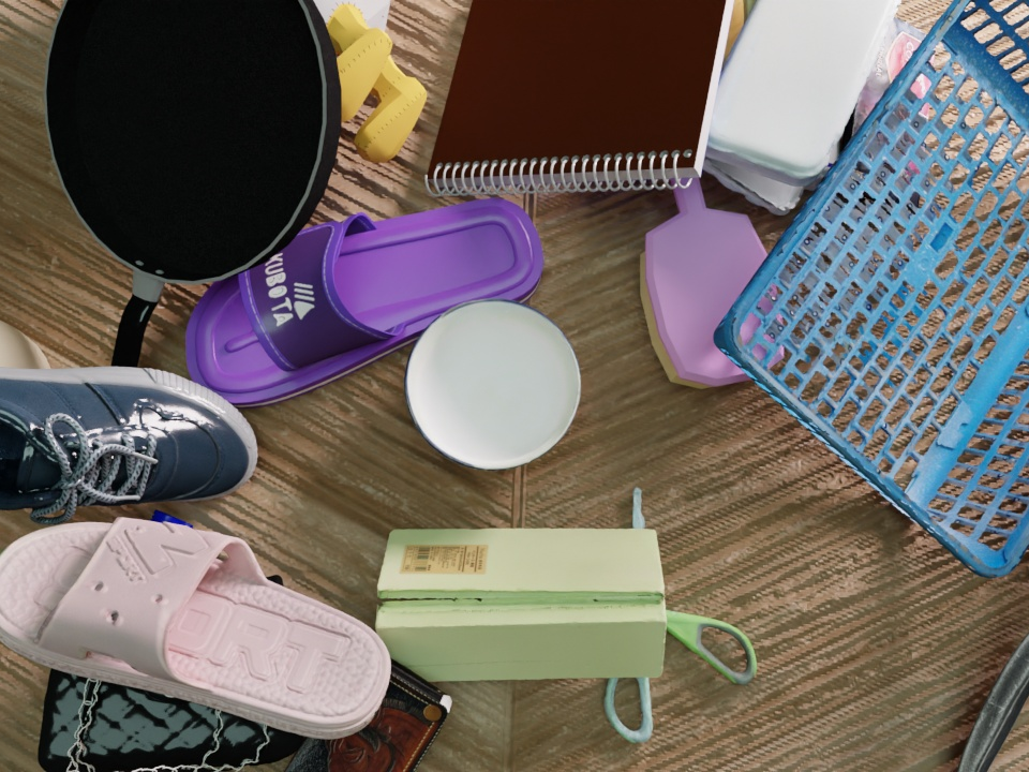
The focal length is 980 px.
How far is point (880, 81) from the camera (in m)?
0.740
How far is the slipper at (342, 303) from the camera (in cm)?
68.6
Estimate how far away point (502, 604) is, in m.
0.616
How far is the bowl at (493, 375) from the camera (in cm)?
68.2
